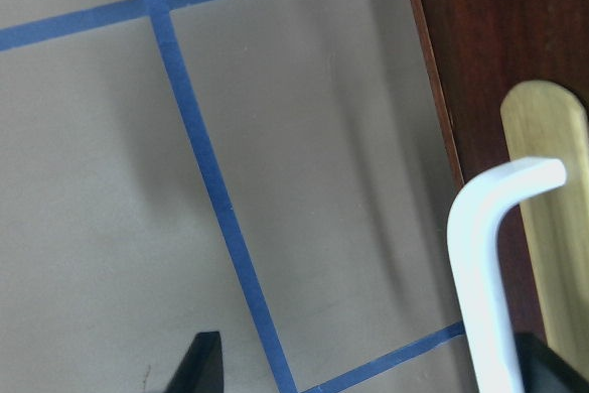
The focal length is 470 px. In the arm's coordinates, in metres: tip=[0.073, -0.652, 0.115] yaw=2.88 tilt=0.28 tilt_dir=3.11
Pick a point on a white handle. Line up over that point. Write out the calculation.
White handle: pixel (479, 208)
Spot straight below the gripper: (293, 261)
Offset right in the picture ≈ 0.024 m
Offset up in the picture ≈ 0.048 m
Picture right, in the arm's axes = (cos(yaw), sin(yaw)) = (cos(2.88), sin(2.88)) = (-0.966, 0.259)
Picture up, in the arm's axes = (-sin(yaw), cos(yaw)) = (-0.259, -0.966)
Move = offset right * picture right + offset up * picture up = 0.024 * (-0.966, 0.259) + 0.048 * (-0.259, -0.966) = (-0.036, -0.040) m
New position = tip + move = (0.073, -0.652) + (-0.036, -0.040) = (0.037, -0.692) m
Distance to move = sqrt((-0.036)^2 + (-0.040)^2) = 0.054 m
Already lined up (within 0.02 m)? 0.054 >= 0.02, so no
